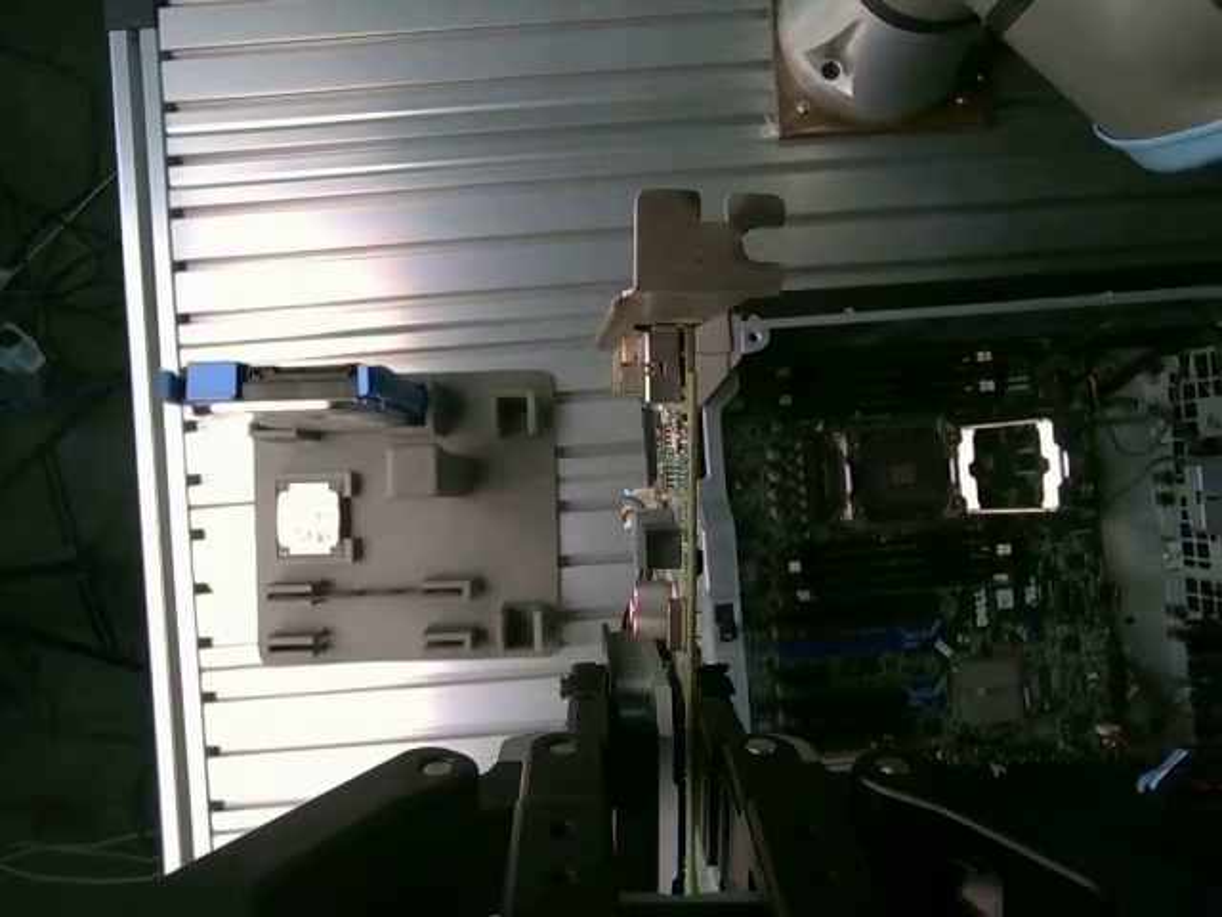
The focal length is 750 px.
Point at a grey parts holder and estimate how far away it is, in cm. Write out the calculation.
Position in the image: (409, 539)
Endpoints: (257, 523), (557, 512)
Size in pixels = sqrt((557 - 257)^2 + (523 - 512)^2) = 300 px
Actual size ≈ 21.6 cm
Distance from the camera = focal length * actual size / size in pixels = 750 * 21.6 / 300 = 54.0 cm
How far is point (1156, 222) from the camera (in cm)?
55.8
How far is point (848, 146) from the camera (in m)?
0.559
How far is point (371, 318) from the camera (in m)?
0.555
